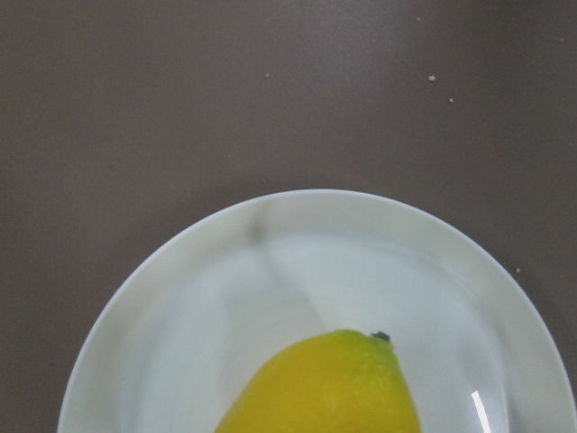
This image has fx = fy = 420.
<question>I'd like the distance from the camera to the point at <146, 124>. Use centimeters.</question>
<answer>18.5 cm.</answer>
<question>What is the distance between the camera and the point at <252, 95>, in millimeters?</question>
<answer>Somewhere near 190 mm.</answer>
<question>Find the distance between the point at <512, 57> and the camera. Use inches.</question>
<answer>I'd estimate 7.8 in.</answer>
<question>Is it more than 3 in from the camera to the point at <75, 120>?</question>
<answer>Yes</answer>
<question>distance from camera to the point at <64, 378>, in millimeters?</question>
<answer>Roughly 169 mm from the viewpoint.</answer>
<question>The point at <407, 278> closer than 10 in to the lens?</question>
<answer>Yes</answer>
